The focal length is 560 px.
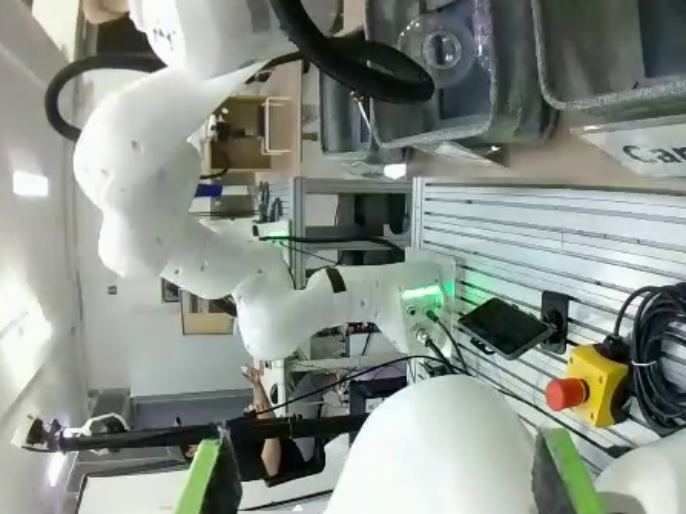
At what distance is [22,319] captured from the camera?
3572mm

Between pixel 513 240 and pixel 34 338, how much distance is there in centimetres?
406.8

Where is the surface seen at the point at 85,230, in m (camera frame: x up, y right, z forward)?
(0.306, -2.676, 5.330)

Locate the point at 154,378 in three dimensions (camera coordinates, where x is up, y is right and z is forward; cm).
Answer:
(-130.8, -209.9, 577.7)

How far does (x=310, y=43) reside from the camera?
313mm

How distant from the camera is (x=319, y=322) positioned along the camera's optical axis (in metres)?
1.03

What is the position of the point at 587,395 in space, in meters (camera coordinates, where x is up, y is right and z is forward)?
(-0.158, 0.284, 0.587)

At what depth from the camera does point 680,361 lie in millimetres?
504

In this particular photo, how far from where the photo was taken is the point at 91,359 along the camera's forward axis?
5.59m

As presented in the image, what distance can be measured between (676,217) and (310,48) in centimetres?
43.7

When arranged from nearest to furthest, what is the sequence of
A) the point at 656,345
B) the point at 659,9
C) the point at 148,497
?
1. the point at 659,9
2. the point at 656,345
3. the point at 148,497

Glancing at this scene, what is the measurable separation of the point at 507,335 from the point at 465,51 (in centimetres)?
35.9

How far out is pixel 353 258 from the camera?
2856 millimetres

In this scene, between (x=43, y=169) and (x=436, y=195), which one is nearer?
(x=436, y=195)

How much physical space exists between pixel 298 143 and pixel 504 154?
6.328 feet

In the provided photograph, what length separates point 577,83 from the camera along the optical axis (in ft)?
1.32

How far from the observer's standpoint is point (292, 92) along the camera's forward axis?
242.0cm

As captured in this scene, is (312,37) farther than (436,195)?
No

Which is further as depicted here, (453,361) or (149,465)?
(149,465)

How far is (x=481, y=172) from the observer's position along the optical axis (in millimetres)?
666

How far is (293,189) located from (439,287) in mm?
1569

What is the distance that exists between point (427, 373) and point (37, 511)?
11.856 ft

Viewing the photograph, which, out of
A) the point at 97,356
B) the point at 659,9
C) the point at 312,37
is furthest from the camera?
the point at 97,356
